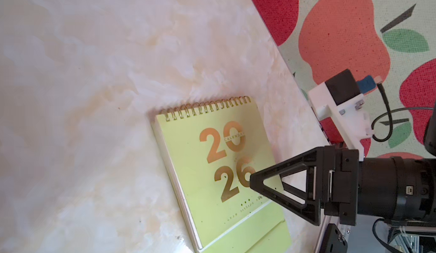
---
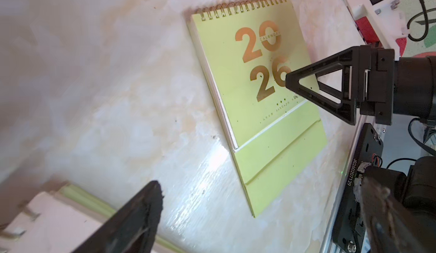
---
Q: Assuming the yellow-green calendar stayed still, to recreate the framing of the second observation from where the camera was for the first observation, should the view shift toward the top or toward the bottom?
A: toward the bottom
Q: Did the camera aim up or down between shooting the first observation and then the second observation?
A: down
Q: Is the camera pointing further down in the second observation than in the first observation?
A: yes
